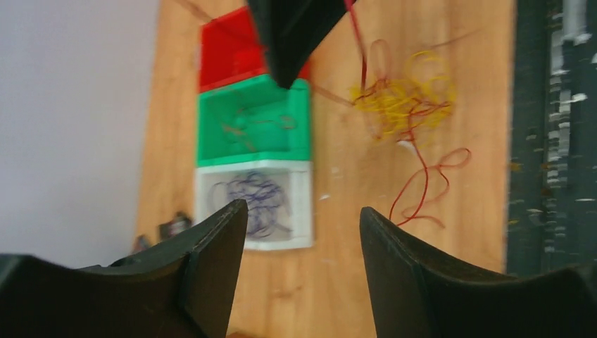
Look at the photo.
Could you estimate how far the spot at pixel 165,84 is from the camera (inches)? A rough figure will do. roughly 26 inches
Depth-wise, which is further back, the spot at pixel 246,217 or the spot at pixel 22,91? the spot at pixel 22,91
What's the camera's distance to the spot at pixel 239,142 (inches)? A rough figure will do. roughly 21 inches
